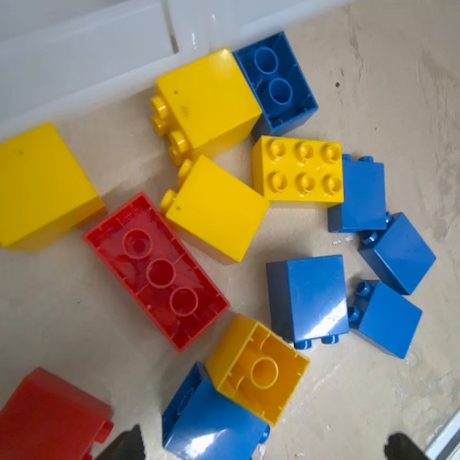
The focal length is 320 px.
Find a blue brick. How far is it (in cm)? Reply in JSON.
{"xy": [308, 293], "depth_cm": 15.8}
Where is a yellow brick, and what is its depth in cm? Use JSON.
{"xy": [24, 184], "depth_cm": 11.9}
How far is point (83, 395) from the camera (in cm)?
14.8
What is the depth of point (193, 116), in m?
0.138
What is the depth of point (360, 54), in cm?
20.1
